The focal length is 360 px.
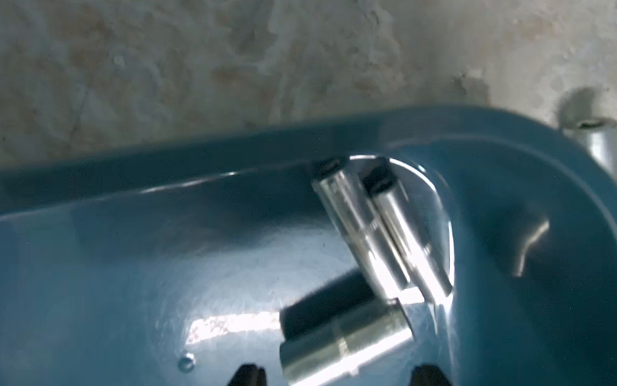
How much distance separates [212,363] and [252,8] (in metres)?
0.122

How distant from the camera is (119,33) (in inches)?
4.60

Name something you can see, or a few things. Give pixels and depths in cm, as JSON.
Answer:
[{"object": "short socket", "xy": [345, 344], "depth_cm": 13.2}]

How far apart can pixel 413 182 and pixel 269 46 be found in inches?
2.63

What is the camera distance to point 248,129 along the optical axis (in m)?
0.126

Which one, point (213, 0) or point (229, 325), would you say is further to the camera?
point (229, 325)

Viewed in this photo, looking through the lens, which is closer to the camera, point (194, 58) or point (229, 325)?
point (194, 58)

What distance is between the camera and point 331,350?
0.433ft

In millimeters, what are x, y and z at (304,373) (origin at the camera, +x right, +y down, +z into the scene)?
(-1, 61, 133)

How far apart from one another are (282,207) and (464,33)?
8.6 centimetres

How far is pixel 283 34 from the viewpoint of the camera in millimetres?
119

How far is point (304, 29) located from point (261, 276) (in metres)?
0.083

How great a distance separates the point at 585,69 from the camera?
0.410 ft

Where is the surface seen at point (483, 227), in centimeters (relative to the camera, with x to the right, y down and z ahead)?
(6.0, 1.1, 12.0)

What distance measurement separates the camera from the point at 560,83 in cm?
12.6

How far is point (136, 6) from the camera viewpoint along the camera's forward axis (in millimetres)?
115

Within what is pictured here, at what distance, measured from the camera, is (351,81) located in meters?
0.124
